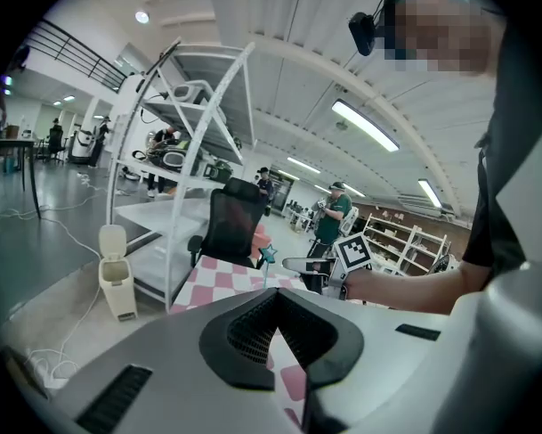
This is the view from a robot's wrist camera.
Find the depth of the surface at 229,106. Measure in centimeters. 119.8 cm
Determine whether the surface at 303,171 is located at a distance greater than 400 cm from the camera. yes
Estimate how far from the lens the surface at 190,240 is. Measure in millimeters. 863 mm
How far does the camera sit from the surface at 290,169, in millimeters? 4991 mm
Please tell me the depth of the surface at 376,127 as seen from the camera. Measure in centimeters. 135.0 cm
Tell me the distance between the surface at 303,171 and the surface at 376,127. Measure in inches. 140.1 in
